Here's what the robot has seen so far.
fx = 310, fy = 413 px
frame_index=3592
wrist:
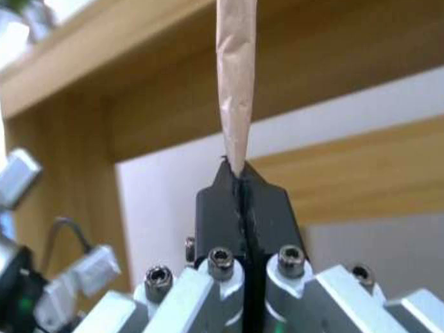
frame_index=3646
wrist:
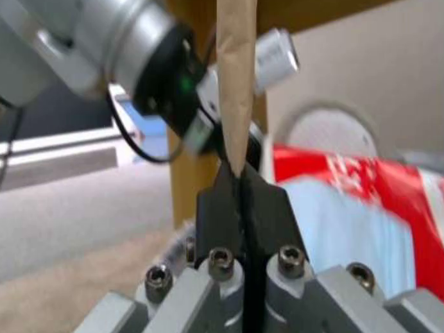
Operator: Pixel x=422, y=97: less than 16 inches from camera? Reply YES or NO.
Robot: NO
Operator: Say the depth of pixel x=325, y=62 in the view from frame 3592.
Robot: about 28.9 inches
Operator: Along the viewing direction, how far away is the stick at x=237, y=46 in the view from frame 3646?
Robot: about 4.9 inches
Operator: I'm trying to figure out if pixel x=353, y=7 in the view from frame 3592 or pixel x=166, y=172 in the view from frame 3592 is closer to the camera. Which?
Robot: pixel x=353, y=7 in the view from frame 3592
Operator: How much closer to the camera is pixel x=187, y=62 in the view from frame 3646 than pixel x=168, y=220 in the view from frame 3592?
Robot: 44.1 inches
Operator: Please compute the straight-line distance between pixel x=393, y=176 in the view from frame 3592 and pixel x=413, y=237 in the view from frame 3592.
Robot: about 27.7 inches
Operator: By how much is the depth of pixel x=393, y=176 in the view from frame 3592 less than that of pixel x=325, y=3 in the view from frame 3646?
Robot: 17.2 inches
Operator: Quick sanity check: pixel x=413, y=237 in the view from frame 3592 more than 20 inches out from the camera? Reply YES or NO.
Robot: YES
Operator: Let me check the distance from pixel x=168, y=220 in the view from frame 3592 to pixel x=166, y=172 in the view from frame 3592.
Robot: about 6.2 inches
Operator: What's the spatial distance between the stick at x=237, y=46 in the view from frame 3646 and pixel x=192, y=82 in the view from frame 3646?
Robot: about 4.5 inches
